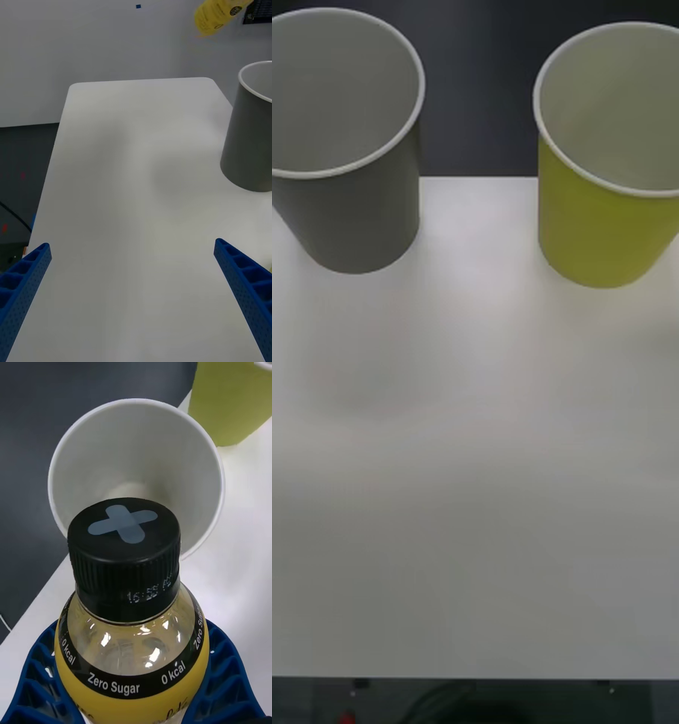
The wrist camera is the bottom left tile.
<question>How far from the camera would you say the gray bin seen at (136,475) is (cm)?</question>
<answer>45.4 centimeters</answer>
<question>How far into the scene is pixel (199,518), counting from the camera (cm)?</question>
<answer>29.4 centimeters</answer>
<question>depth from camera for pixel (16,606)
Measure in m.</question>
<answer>1.231 meters</answer>
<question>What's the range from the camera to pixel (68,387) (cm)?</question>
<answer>125.7 centimeters</answer>
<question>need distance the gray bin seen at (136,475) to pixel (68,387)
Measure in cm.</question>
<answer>116.7 centimeters</answer>
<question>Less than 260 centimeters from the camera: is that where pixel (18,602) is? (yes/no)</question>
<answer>yes</answer>
